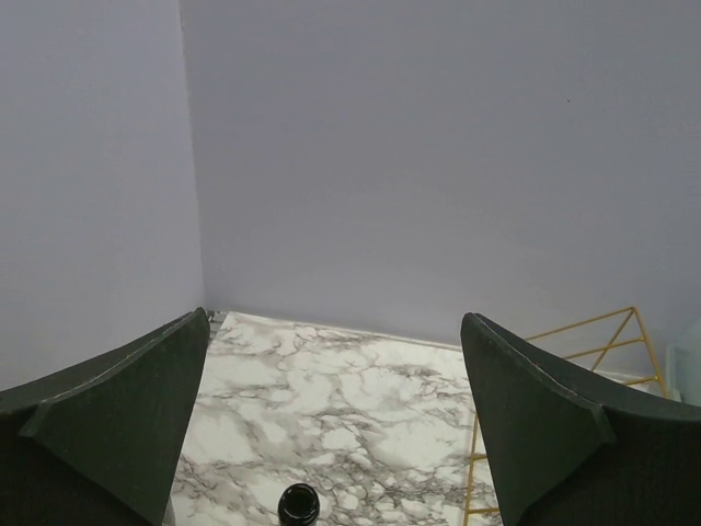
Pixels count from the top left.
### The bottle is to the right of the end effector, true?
Nope

